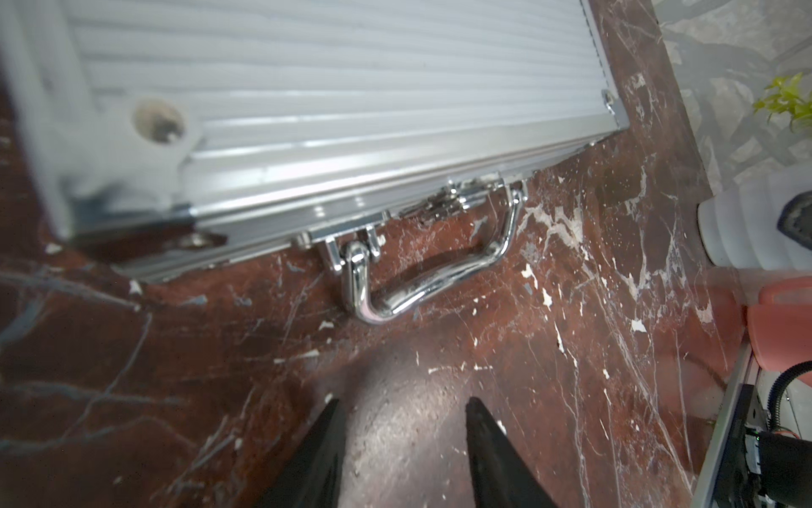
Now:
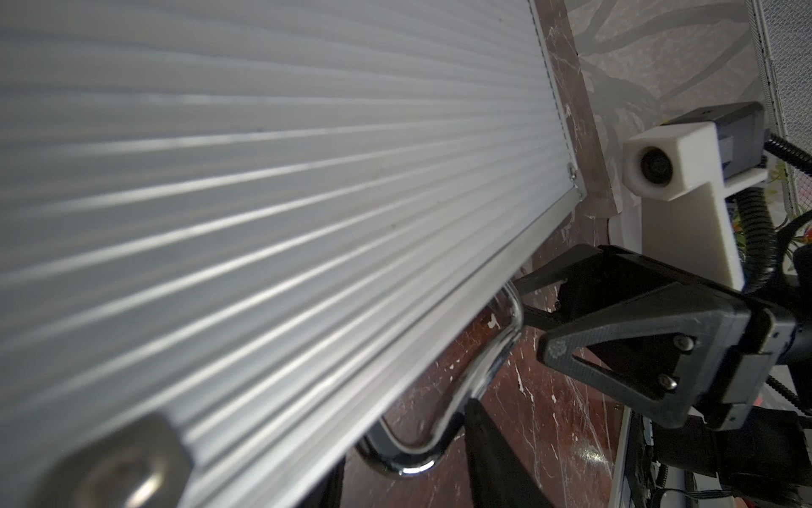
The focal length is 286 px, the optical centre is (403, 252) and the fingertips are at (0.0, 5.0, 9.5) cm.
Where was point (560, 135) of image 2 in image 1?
[597, 61]
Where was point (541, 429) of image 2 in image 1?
[586, 399]
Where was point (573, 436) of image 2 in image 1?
[633, 423]
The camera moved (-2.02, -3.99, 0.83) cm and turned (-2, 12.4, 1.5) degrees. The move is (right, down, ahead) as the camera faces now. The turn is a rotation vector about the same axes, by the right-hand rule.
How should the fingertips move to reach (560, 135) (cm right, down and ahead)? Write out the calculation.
Same point in image 1: (597, 61)
Lens distortion: small
Corrected for the turn = (597, 61) rotated by (2, -12.4, -1.5) degrees = (516, 64)
Disparity in y = 64 - 135 = -71 px
Pixels from centre = 64 - 252 = -188 px
Depth = (focal length * move down - pixels from centre * move ahead) / disparity = (286 * (-3.99) - (-188) * 0.83) / (-71) = (-1141.14 - (-156.04)) / (-71) = -985.1 / (-71) = 13.9 cm
Right of the camera ~ 7.7 cm
Down from the camera ~ -5.3 cm
From the fingertips = (right, down, depth) - fingertips = (7.7, -5.3, 13.9) - (0.0, 5.0, 9.5) = (7.7, -10.3, 4.4) cm
Would closing now pinch that exact spot? no
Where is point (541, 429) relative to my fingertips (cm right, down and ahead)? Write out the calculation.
Same point in image 1: (586, 399)
Lens distortion: small
Corrected for the turn = (586, 399) rotated by (2, -12.4, -1.5) degrees = (509, 369)
Disparity in y = 369 - 429 = -60 px
Pixels from centre = 369 - 252 = 117 px
Depth = (focal length * move down - pixels from centre * move ahead) / disparity = (286 * (-3.99) - 117 * 0.83) / (-60) = (-1141.14 - 97.11) / (-60) = -1238.25 / (-60) = 20.6 cm
Right of the camera ~ 10.0 cm
Down from the camera ~ 12.0 cm
From the fingertips = (right, down, depth) - fingertips = (10.0, 12.0, 20.6) - (0.0, 5.0, 9.5) = (10.0, 7.0, 11.1) cm
Would closing now pinch that exact spot? no
